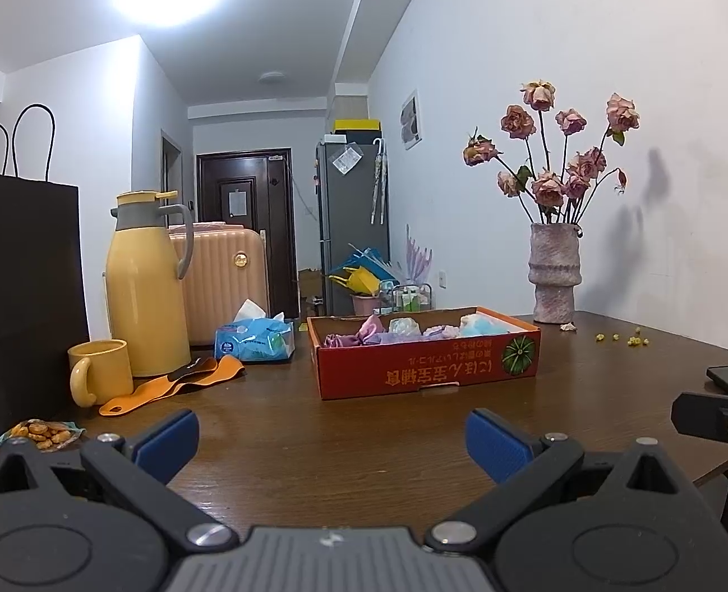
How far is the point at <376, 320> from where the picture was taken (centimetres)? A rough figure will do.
73 cm.
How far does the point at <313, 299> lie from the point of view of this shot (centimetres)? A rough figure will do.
444 cm.
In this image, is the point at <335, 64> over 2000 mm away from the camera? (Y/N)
Y.
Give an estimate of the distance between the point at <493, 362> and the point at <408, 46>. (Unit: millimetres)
2609 mm.
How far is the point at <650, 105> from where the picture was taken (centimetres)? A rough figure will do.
76 cm.
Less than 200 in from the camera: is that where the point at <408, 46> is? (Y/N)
Y.
